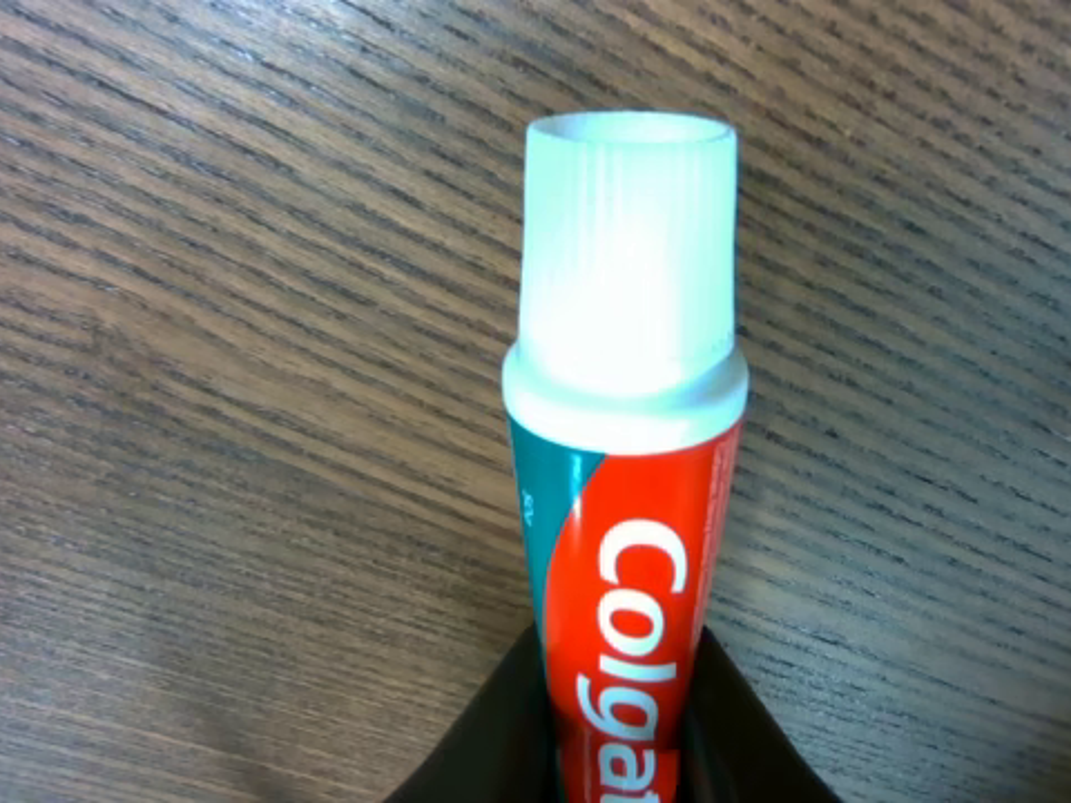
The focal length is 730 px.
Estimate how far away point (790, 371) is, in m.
0.079
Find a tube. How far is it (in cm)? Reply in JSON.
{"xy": [625, 366], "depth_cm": 6.0}
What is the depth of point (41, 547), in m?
0.090
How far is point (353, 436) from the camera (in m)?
0.083
